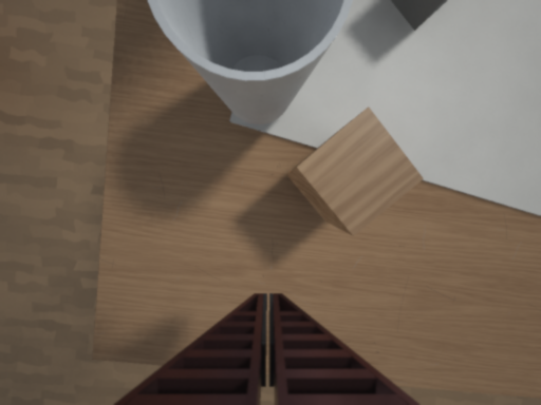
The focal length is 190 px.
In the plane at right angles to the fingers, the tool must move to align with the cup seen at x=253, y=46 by 11 mm to the left and 147 mm up.
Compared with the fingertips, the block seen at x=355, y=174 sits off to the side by 48 mm to the right.
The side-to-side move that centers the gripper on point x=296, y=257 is 23 mm to the right.
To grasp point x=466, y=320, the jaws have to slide right.
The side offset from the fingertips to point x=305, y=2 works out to 19 mm to the right.
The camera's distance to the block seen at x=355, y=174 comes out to 106 mm.
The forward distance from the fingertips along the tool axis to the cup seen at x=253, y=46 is 74 mm.
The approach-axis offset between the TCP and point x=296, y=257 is 83 mm.
